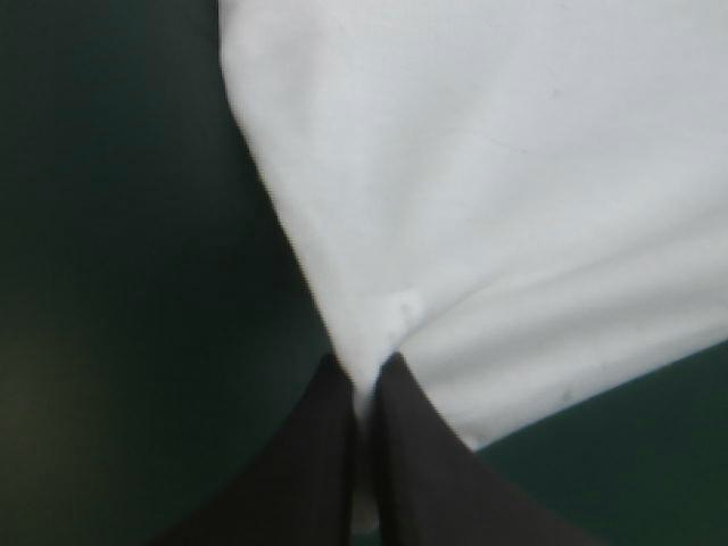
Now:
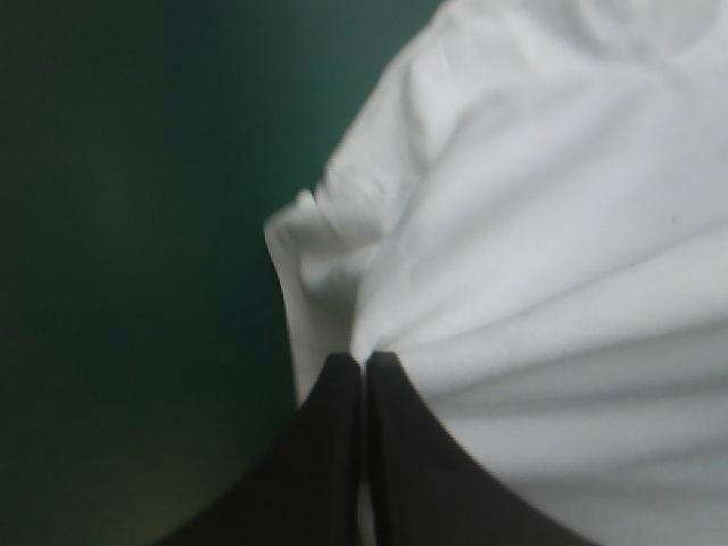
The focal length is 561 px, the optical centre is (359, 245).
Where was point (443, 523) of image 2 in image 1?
on the gripper
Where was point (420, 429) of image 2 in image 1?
on the gripper
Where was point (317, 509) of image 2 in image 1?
on the gripper
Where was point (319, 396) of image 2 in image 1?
on the gripper
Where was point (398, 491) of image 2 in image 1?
on the gripper
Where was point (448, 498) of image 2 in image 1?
on the gripper
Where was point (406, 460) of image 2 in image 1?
on the gripper
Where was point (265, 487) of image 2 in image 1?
on the gripper
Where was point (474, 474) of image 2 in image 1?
on the gripper
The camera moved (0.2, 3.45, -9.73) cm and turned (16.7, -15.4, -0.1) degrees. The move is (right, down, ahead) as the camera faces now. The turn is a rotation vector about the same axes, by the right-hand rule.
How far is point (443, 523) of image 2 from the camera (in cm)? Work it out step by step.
Match in image 1: it moves with the camera, so can't triangulate
Estimated depth ≈ 6.2 cm
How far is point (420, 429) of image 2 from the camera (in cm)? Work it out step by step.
Match in image 1: it moves with the camera, so can't triangulate
Estimated depth ≈ 8.5 cm
